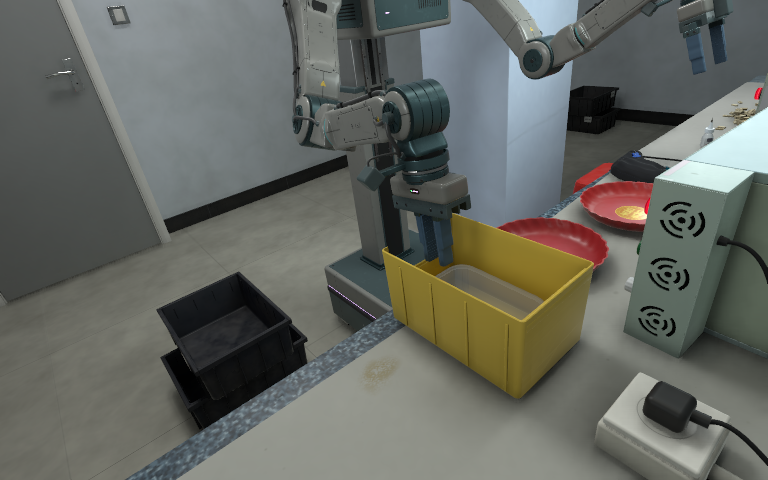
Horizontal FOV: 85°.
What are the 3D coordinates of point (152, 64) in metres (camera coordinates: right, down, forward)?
(-1.318, -0.999, 2.408)

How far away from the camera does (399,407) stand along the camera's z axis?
516 millimetres

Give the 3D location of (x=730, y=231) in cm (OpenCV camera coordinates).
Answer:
(38.9, -1.0, 47.5)

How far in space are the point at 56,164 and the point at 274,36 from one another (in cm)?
149.1

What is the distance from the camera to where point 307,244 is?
239.6 cm

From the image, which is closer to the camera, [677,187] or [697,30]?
[677,187]

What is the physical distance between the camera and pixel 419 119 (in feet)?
1.685

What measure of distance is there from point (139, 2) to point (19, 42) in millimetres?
615

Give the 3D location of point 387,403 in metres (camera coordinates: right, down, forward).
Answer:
(0.004, 0.202, 0.524)

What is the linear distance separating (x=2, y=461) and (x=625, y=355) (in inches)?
72.06

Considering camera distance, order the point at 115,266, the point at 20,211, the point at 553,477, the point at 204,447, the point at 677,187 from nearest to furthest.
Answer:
1. the point at 553,477
2. the point at 677,187
3. the point at 204,447
4. the point at 20,211
5. the point at 115,266

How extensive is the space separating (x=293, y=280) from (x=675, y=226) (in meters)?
1.796

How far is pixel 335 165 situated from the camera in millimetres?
3408

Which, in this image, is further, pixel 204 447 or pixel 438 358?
pixel 438 358

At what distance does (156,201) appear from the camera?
2645 mm

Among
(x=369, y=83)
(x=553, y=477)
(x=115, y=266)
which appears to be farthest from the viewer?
(x=115, y=266)

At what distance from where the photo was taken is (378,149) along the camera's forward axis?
141.7 cm

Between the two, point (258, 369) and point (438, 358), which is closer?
point (438, 358)

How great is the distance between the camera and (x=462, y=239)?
68.2 cm

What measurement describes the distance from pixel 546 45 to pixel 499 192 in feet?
2.818

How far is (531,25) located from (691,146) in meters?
0.537

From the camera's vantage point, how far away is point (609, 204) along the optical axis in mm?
898

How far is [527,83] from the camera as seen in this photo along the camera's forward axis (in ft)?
5.597
